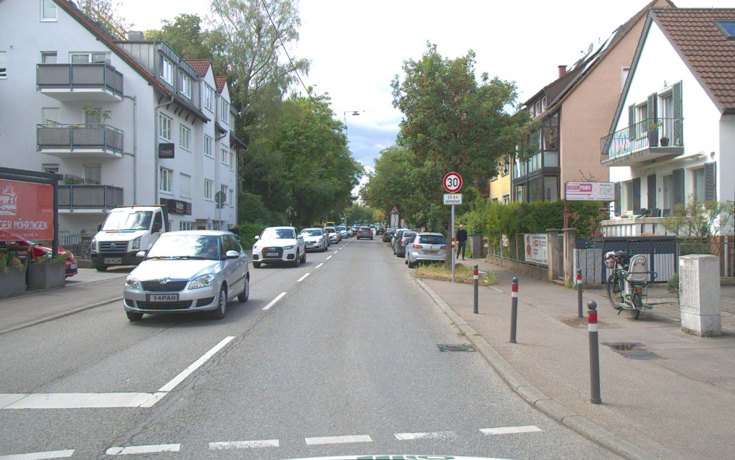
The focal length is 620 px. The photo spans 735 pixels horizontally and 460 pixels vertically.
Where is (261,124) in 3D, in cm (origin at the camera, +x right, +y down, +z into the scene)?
(-950, -819, 5239)

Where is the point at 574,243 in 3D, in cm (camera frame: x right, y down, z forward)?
(547, 46, 1681)

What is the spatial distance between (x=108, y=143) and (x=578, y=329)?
24704 millimetres

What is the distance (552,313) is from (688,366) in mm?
4646

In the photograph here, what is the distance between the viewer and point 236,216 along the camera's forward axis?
48649 millimetres

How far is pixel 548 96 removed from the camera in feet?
121

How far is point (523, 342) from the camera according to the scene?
8563mm

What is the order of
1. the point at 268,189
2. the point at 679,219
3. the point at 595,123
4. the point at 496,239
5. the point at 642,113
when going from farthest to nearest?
the point at 268,189 → the point at 595,123 → the point at 496,239 → the point at 642,113 → the point at 679,219

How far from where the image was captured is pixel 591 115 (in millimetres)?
31902

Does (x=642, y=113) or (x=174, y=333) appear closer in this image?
(x=174, y=333)

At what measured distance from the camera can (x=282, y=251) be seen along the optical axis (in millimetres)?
24626

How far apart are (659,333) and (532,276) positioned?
10329mm

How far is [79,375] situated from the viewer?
6.67 meters

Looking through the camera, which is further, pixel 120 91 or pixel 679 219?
pixel 120 91

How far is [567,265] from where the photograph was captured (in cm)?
1706

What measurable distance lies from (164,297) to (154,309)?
234 mm

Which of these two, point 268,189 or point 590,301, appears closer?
point 590,301

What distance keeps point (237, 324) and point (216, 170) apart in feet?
109

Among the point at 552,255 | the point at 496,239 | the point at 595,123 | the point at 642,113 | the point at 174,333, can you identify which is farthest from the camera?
the point at 595,123

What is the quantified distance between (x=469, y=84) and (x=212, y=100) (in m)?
24.5

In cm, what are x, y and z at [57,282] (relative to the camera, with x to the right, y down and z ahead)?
(-798, 134, 1559)

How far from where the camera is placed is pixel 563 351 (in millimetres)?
8064

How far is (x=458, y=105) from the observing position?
62.7ft
